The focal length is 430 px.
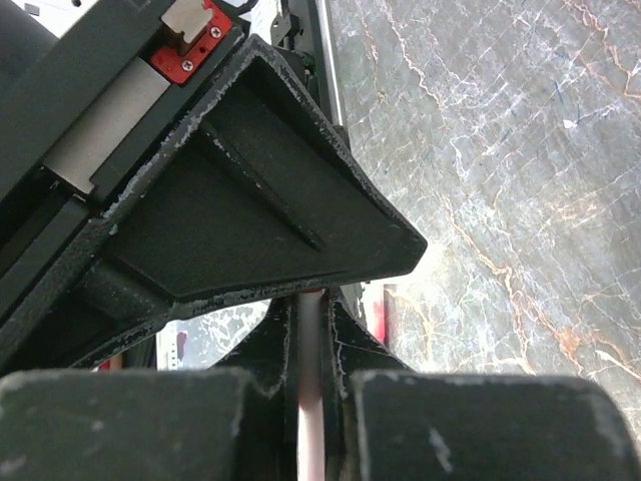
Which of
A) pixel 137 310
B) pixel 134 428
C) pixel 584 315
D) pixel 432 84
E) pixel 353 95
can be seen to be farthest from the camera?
pixel 353 95

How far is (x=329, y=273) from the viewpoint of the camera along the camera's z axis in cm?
12.0

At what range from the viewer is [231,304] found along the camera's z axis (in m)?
0.105

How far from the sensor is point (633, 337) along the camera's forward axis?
0.186 meters

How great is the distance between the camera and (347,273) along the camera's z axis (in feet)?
0.405

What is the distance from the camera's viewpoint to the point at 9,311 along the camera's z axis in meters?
0.077

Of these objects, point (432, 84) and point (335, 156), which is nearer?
point (335, 156)

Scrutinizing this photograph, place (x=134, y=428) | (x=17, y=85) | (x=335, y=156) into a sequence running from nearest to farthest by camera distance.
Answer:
(x=134, y=428) → (x=17, y=85) → (x=335, y=156)

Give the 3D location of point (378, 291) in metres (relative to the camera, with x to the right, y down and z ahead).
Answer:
(0.041, 0.036, 0.312)

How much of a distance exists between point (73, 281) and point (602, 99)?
0.740 feet

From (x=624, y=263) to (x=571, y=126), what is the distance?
0.070 meters

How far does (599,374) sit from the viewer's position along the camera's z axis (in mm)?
196

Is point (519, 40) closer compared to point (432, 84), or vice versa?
point (519, 40)

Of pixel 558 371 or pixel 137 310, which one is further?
pixel 558 371

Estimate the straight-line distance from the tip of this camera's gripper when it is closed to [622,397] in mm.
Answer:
149

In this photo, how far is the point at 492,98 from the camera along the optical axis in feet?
0.811

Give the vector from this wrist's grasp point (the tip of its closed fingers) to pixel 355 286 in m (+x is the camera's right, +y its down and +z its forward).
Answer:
(0.029, 0.018, 0.190)

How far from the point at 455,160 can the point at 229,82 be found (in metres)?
0.202

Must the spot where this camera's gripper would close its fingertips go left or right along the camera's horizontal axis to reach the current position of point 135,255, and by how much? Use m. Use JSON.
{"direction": "left", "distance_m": 0.038}

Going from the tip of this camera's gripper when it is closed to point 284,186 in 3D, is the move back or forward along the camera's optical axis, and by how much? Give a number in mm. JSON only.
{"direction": "back", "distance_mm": 37}

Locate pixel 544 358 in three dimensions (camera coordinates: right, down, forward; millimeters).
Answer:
(112, 59, 216)

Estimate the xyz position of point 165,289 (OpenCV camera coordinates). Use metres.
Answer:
(-0.035, 0.011, 0.097)

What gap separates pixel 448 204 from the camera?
269 millimetres

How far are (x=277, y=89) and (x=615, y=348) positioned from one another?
186 mm

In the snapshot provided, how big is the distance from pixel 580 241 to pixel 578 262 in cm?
1.0

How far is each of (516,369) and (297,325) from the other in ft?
0.569

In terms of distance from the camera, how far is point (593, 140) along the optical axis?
20.2 centimetres
